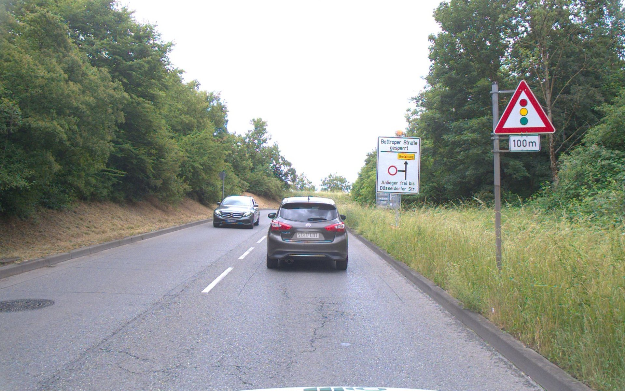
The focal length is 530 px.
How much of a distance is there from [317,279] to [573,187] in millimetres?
12580

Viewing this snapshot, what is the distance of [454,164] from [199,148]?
1525 cm

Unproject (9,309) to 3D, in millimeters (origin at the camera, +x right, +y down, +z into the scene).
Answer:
(-4083, 1477, 6967)

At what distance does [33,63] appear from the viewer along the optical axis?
12.0 metres

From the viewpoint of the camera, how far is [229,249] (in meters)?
15.1

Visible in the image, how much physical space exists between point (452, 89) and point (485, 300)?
2747cm

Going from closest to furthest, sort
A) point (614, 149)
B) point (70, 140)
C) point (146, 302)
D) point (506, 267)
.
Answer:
point (506, 267) < point (146, 302) < point (70, 140) < point (614, 149)

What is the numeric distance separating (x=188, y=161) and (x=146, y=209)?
6120 mm

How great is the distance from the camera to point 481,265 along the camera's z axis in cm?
738

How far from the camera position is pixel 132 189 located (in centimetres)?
2337

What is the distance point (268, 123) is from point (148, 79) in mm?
55753

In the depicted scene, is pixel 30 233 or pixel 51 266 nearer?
pixel 51 266

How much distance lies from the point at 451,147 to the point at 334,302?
21.9m

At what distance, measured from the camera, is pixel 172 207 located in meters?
27.5

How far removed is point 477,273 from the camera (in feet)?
23.0

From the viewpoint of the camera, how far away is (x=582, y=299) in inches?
180

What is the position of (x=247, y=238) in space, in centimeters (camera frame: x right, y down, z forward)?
(-251, 159, 1880)

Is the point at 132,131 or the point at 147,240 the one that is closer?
the point at 147,240

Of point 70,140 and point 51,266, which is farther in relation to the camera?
point 70,140

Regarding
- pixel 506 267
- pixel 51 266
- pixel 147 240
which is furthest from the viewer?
pixel 147 240

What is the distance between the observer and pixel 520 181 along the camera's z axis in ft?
93.7

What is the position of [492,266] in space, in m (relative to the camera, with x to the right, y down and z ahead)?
(2.48, 0.99, 7.43)

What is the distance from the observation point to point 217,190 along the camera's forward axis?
39.9m
